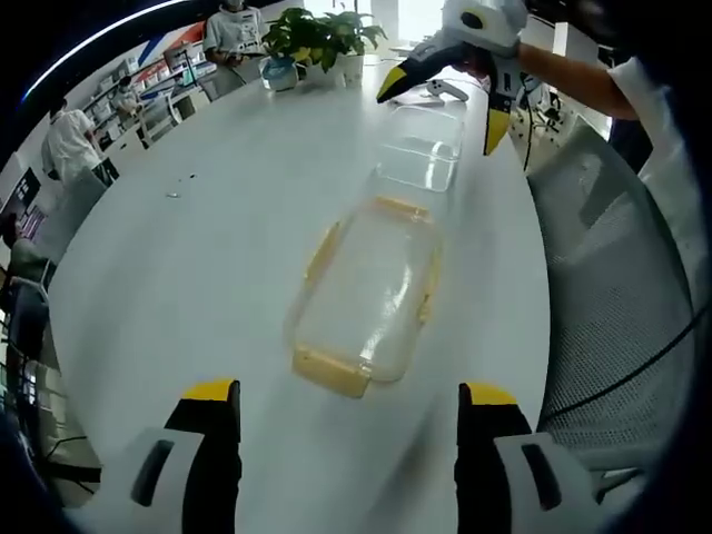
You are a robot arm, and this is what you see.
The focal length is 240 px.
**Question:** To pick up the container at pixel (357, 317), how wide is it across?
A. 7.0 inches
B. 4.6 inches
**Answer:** B. 4.6 inches

